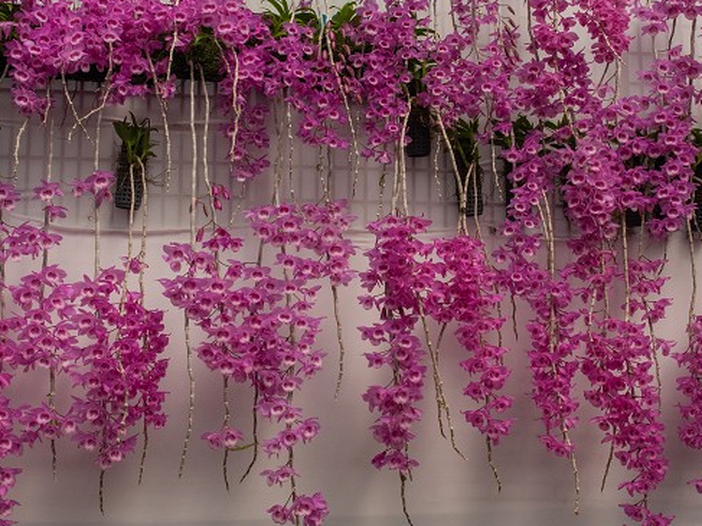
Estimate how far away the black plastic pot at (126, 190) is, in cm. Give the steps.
Endpoints: (129, 167), (129, 213)
Actual size ≈ 9.9 cm
Apparent size = 213 - 167 = 46 px
Focal length ≈ 970 px
Depth = focal length × actual size / apparent size = 970 × 9.9 / 46 = 208.8 cm
